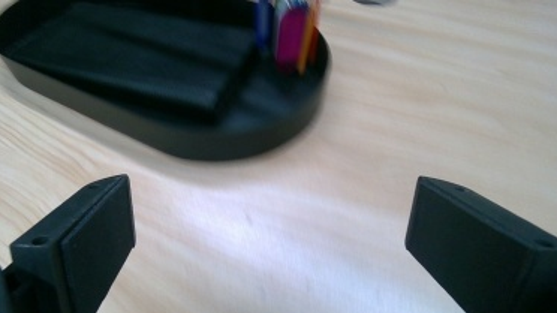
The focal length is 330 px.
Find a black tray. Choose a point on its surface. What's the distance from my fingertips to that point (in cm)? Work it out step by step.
Where the fingertips would meet: at (269, 198), depth ≈ 11.2 cm
Black tray: at (223, 120), depth ≈ 22.9 cm
Forward = object depth − fingertip depth = 22.9 − 11.2 = 11.7 cm
Right of the fingertips ≈ -2.3 cm
Down from the fingertips ≈ -4.8 cm
Straight-line distance = √(forward² + right² + down²) = √(11.7² + (-2.3)² + (-4.8)²) = 12.9 cm
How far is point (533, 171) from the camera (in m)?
0.199
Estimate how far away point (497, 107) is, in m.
0.234
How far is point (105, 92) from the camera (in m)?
0.240
